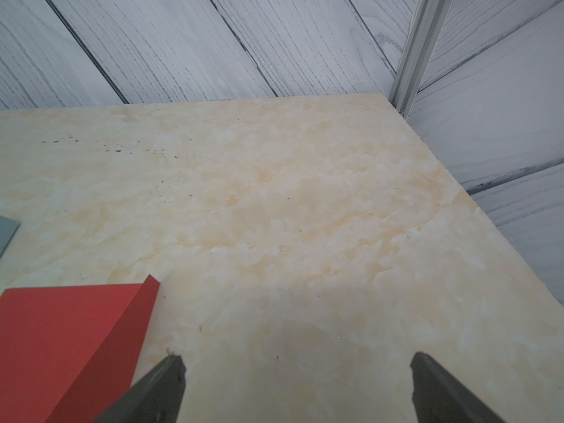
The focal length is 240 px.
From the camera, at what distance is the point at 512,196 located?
0.25 m

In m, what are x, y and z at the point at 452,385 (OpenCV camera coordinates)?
(0.053, 0.050, 0.067)

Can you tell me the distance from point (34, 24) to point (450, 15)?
52.5cm

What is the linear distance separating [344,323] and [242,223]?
0.391ft

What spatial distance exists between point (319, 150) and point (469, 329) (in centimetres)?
22.2

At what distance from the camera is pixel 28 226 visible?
22.2 centimetres

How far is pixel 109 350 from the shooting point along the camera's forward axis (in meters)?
0.14

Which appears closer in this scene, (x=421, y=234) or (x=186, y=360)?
(x=186, y=360)

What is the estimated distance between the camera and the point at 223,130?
1.057 feet

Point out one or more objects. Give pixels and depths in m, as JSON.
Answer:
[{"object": "red envelope", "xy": [49, 330], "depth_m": 0.150}]

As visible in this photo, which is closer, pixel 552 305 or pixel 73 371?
pixel 73 371

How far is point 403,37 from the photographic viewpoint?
0.35 m

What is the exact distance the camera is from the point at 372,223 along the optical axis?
22.5 cm

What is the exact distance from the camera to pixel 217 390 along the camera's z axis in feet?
0.47

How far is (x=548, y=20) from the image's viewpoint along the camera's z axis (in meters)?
0.22

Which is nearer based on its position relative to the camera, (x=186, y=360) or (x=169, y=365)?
(x=169, y=365)

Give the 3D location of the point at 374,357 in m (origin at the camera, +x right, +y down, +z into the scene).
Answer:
(0.063, 0.092, 0.151)

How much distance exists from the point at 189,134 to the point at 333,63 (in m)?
0.23
